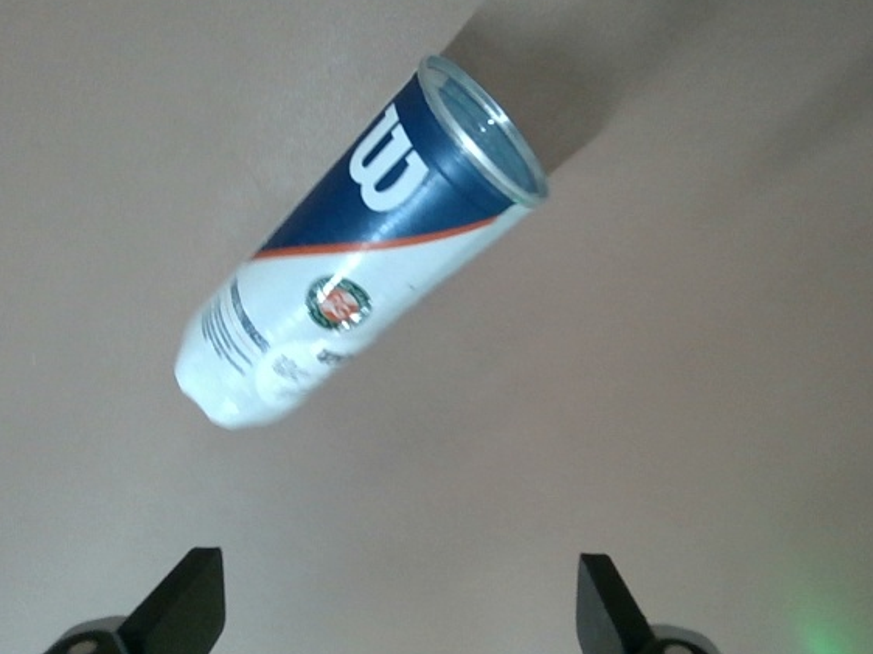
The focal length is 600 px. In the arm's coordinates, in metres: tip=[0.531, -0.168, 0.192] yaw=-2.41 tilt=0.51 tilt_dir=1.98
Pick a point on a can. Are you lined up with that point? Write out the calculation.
Can: at (358, 244)
Going straight down, the gripper lands at: (481, 277)
Gap right in the picture: about -0.043 m
Gap up in the picture: about 0.048 m
Picture right, in the arm's axes = (cos(yaw), sin(yaw)) = (cos(-2.41), sin(-2.41)) = (-0.744, -0.668)
Picture up, in the arm's axes = (-sin(yaw), cos(yaw)) = (0.668, -0.744)
Move = gap right * picture right + gap up * picture up = -0.043 * (-0.744, -0.668) + 0.048 * (0.668, -0.744) = (0.064, -0.007) m
New position = tip + move = (0.531, -0.168) + (0.064, -0.007) = (0.595, -0.175) m
Length of the move = sqrt(0.064^2 + (-0.007)^2) = 0.064 m
Lined up (within 0.02 m)? 0.064 >= 0.02, so no
